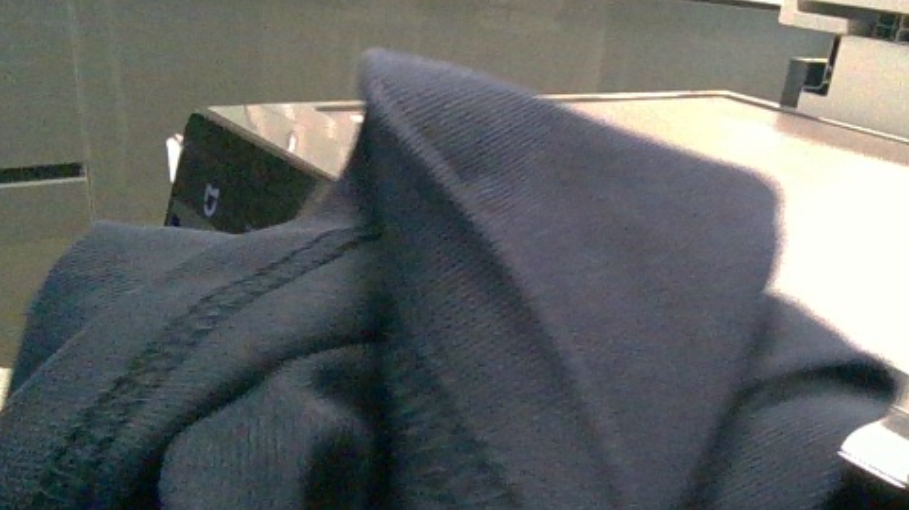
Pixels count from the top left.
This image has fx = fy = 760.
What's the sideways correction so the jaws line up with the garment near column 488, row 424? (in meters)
0.015 to the left
